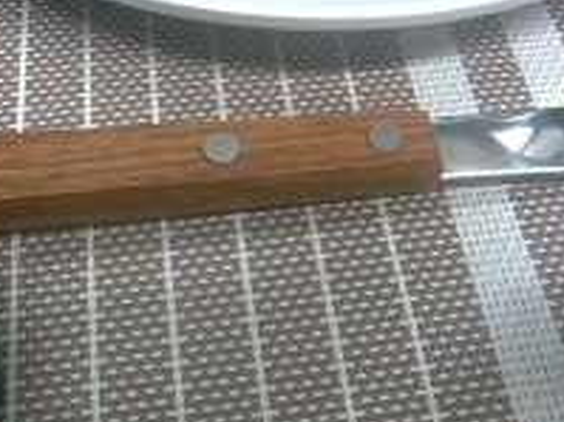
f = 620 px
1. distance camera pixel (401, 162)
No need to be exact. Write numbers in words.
one hundred three millimetres
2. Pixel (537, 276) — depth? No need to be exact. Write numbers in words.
one hundred five millimetres
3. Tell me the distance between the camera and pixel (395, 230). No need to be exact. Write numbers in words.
one hundred eight millimetres
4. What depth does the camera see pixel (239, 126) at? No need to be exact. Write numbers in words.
one hundred three millimetres
